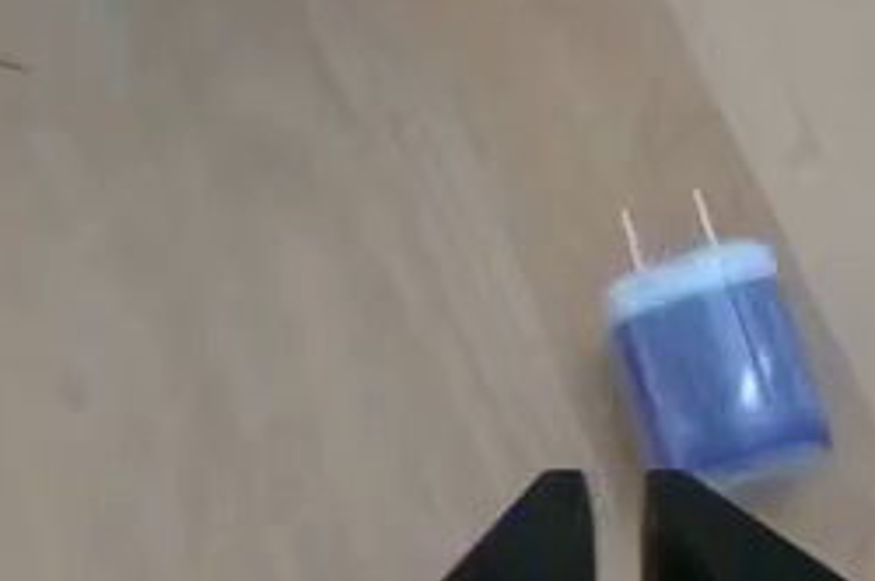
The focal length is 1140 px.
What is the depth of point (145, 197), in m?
0.222
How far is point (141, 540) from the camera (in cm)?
19.9
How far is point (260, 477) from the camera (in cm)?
20.1
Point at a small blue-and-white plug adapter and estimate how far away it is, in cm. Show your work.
Position in the image: (712, 362)
Opposite edges: (675, 256), (752, 485)
Span in the image = sqrt((752 - 675)^2 + (485 - 256)^2) = 242 px
Physical span ≈ 3.7 cm
Depth = focal length * physical span / span in the image = 1140 * 3.7 / 242 = 17.4 cm
